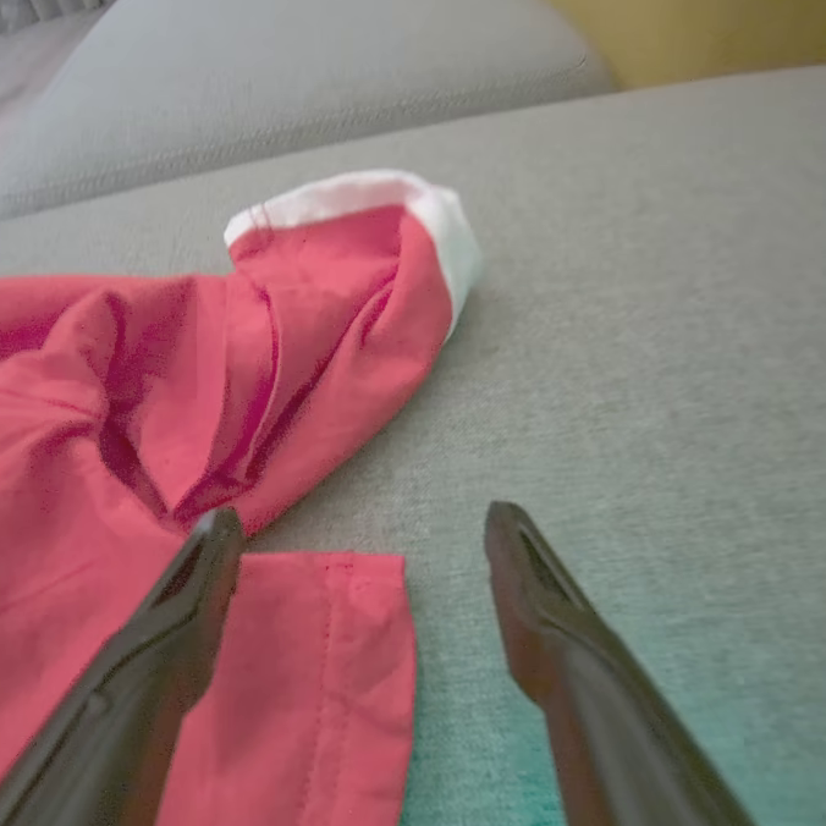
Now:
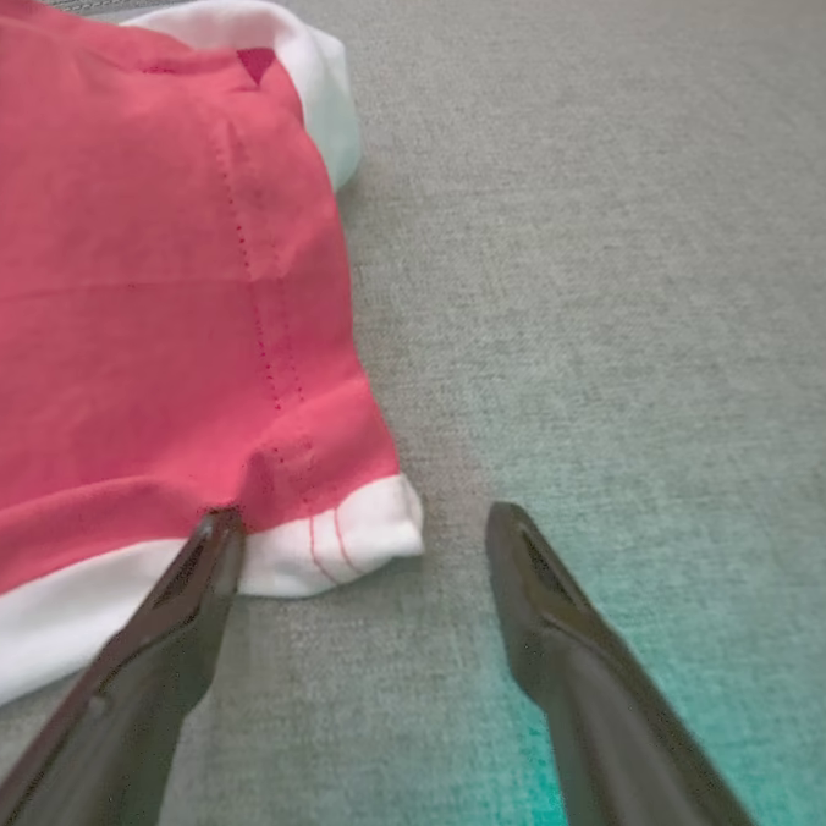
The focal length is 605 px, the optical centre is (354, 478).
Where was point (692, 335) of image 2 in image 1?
[768, 389]
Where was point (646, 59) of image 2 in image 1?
[708, 169]
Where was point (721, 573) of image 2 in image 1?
[809, 571]
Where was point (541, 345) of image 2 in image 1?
[643, 403]
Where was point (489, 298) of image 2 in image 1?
[596, 370]
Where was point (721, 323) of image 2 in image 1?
[792, 379]
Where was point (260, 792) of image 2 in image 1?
[459, 732]
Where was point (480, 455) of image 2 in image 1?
[602, 488]
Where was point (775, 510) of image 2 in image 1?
out of view
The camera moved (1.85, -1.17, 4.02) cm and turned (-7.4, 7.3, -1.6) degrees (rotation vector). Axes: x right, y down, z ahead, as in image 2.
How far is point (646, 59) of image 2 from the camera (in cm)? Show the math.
Match in image 1: (708, 169)
Lens distortion: too large to triangulate
Depth: about 20.0 cm
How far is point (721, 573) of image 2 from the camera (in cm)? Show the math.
Match in image 1: (809, 571)
Lens distortion: small
Corrected for the turn = (809, 571) rotated by (7.4, -7.3, 1.6) degrees = (692, 498)
Shift in y = 498 - 573 = -75 px
Pixels from centre = 498 - 478 = 20 px
Depth = (focal length * move down - pixels from centre * move ahead) / shift = (605 * (-1.17) - 20 * 4.02) / (-75) = (-707.85 - 80.4) / (-75) = -788.25 / (-75) = 10.5 cm
